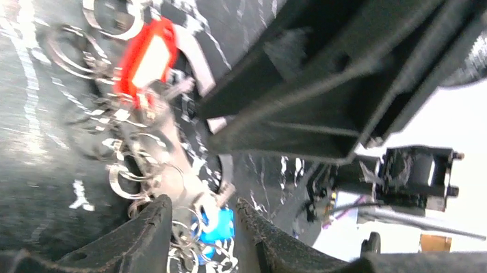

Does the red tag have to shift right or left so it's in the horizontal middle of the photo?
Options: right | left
right
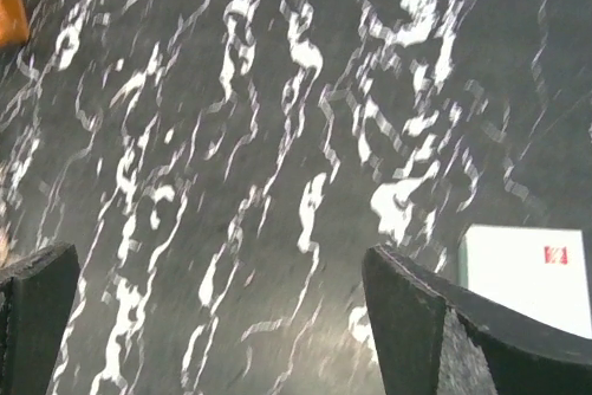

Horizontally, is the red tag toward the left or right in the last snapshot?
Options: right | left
right
